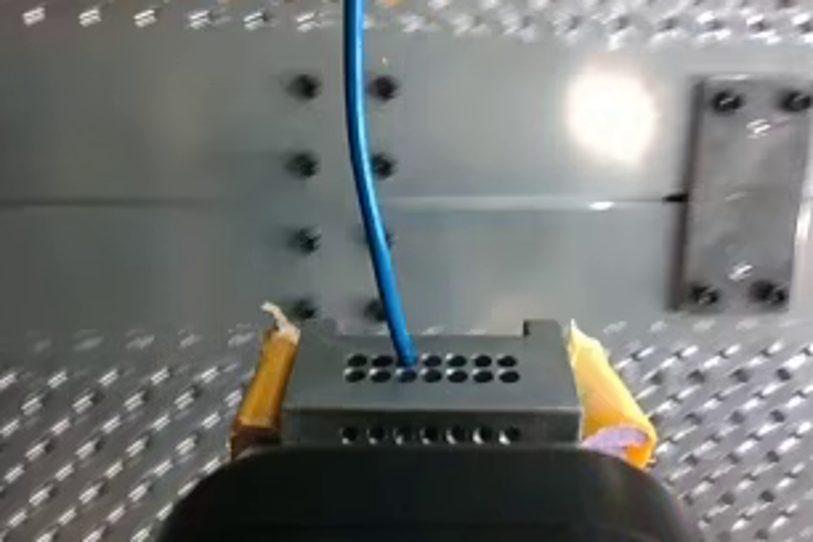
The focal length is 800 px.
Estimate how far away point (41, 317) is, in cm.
32.0
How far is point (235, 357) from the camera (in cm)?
33.3
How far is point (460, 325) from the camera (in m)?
0.341
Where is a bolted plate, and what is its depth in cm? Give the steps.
Location: (745, 195)
Opposite edges: (729, 308), (757, 76)
Size in the image = sqrt((757 - 729)**2 + (308 - 76)**2) = 234 px
Physical size ~ 9.8 cm
Depth = focal length * physical size / size in the image = 800 * 9.8 / 234 = 33.5 cm
